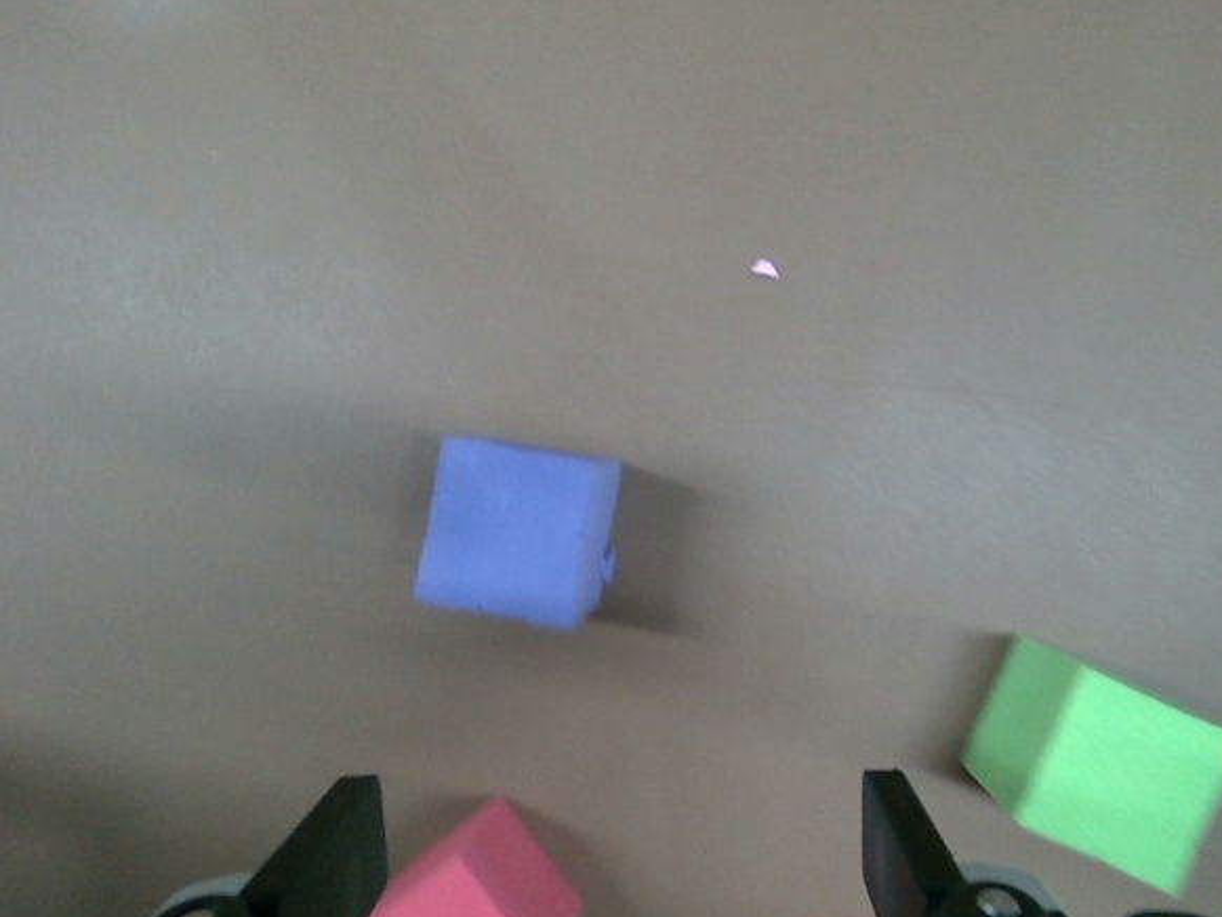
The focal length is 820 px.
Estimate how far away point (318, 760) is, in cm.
36.2
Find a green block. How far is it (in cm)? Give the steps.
Location: (1103, 760)
Endpoints: (1061, 844), (1133, 689)
Size in pixels = √((1133 - 1061)² + (844 - 689)²) = 171 px
Physical size ≈ 6.0 cm
Distance from the camera = focal length × physical size / size in pixels = 820 × 6.0 / 171 = 28.8 cm
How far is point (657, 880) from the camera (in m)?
0.352
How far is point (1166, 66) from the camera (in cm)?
33.0
